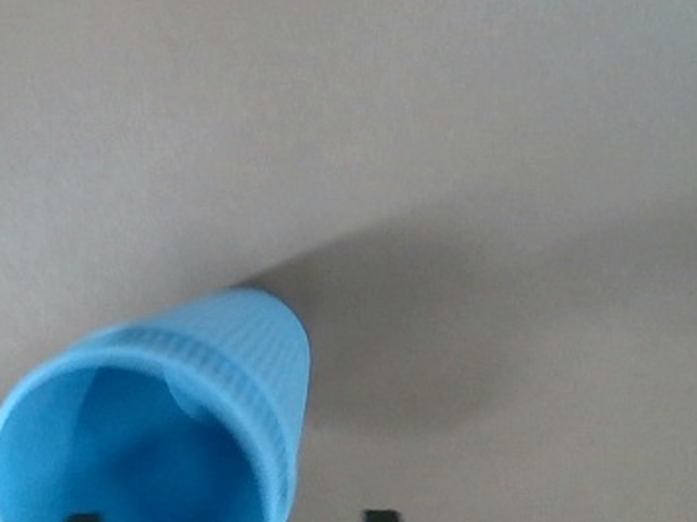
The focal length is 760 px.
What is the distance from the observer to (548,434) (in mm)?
301

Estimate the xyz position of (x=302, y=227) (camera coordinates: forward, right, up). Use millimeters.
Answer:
(294, -18, 13)

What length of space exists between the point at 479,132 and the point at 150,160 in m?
0.125

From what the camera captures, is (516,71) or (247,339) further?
(516,71)

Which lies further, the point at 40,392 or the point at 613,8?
the point at 613,8

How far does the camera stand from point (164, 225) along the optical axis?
0.982 ft

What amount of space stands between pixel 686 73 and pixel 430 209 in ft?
0.316

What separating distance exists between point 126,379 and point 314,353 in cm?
8.3

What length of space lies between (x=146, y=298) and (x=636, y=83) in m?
0.200

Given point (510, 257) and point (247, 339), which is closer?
point (247, 339)

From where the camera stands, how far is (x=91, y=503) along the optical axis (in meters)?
0.208

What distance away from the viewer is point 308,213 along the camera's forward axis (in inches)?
11.53

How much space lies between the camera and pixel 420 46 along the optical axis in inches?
10.81

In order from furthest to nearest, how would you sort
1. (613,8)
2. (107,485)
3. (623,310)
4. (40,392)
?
1. (623,310)
2. (613,8)
3. (107,485)
4. (40,392)

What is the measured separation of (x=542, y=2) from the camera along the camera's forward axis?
0.873 ft

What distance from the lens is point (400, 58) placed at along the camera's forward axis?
27.6 cm

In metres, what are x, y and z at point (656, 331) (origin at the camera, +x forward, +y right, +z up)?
(0.286, 0.111, -0.026)

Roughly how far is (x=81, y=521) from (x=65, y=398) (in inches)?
2.64

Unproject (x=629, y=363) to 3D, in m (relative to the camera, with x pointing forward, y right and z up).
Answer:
(0.291, 0.103, -0.038)

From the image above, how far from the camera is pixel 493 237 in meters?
0.287

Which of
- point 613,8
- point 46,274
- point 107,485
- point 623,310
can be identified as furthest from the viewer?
point 46,274

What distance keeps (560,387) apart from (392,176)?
102mm

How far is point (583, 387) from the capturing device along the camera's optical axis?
295 millimetres
